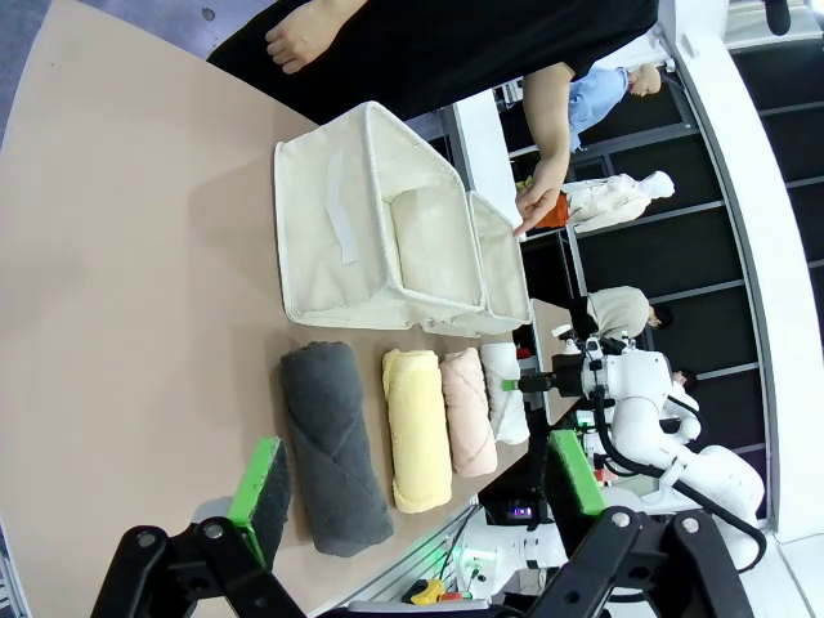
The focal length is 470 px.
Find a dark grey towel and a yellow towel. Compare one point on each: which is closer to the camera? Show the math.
Dark grey towel: pixel (348, 511), depth ≈ 40.8 cm
Yellow towel: pixel (421, 486), depth ≈ 56.6 cm
Comparison: 40.8 < 56.6
Answer: dark grey towel
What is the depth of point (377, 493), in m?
0.438
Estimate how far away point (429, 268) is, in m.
0.701
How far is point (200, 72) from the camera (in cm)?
41.6
